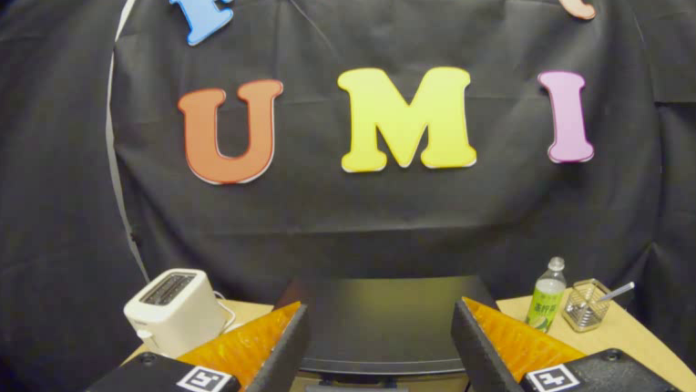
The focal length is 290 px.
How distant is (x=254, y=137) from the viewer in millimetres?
722

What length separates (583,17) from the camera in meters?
0.55

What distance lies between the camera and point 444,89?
68.7 cm

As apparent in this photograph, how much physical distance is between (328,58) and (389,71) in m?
0.17

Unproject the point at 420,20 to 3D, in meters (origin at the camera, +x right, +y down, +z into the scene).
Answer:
(0.184, -0.557, 0.656)

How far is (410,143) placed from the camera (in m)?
0.71

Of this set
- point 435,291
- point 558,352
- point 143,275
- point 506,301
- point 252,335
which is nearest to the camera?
point 558,352

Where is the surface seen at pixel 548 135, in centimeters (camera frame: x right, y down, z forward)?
(54.6, -19.4, 65.5)

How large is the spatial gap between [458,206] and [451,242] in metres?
0.11

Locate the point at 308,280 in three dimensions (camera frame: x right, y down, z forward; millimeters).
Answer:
(-70, 165, 476)

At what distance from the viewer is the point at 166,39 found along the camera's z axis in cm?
67.6

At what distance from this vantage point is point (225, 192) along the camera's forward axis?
0.74 meters

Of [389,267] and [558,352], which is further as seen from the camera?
[389,267]

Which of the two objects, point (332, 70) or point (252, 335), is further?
point (332, 70)

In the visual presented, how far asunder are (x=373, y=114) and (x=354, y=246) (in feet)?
1.28

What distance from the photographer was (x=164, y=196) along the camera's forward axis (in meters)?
0.73

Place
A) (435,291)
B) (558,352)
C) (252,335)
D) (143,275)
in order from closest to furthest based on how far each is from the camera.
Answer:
(558,352)
(252,335)
(435,291)
(143,275)

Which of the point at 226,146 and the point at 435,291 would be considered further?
the point at 226,146

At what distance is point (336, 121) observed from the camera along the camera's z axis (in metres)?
0.72

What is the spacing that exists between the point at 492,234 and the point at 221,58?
944 millimetres

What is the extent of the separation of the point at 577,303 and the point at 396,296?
0.43 meters

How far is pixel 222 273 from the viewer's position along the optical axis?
0.76m

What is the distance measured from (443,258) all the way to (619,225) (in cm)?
63.9
